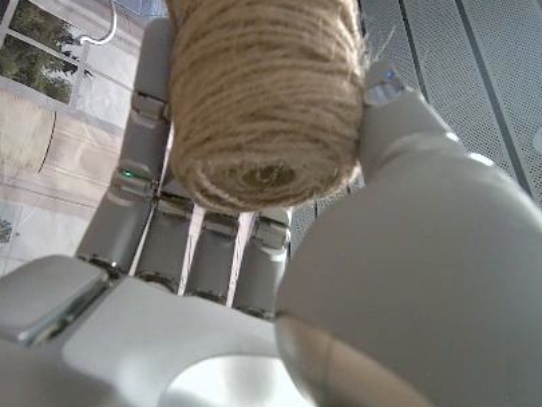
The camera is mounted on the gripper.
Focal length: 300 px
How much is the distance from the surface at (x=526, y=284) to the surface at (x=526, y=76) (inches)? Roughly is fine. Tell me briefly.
Between the surface at (x=526, y=284) and the surface at (x=526, y=76), the distance is 60in.
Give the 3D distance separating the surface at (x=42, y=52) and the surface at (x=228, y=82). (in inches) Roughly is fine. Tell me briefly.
A string stretched from the surface at (x=42, y=52) to the surface at (x=228, y=82) would measure 24in.
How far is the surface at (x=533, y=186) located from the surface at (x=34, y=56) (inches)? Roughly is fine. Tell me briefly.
Taking depth into account, the surface at (x=533, y=186) and the surface at (x=34, y=56) are 55in apart.
